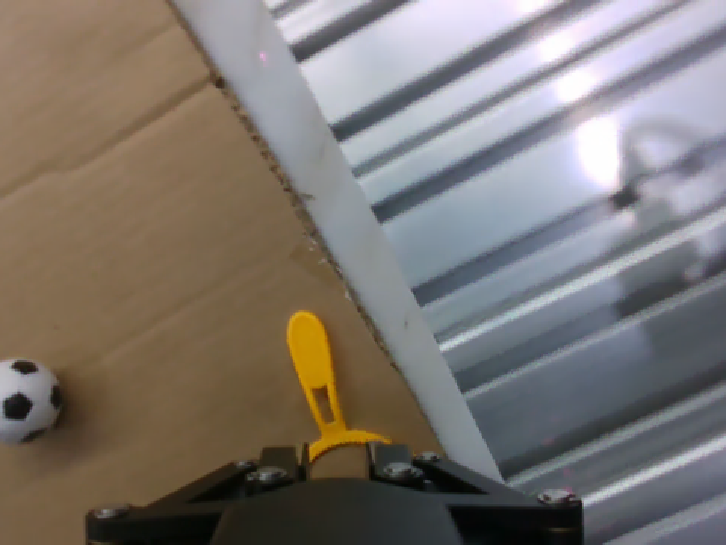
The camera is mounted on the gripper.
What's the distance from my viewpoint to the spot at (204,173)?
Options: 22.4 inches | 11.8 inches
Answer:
11.8 inches
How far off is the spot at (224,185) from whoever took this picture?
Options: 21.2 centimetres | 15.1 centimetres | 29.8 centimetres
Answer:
29.8 centimetres
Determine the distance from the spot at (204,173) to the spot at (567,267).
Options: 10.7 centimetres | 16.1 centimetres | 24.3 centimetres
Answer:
16.1 centimetres
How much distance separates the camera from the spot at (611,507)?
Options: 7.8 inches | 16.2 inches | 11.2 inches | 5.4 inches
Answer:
11.2 inches
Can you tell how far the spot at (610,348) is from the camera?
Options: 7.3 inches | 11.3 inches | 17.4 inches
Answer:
11.3 inches
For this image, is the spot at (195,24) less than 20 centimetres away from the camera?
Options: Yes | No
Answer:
No
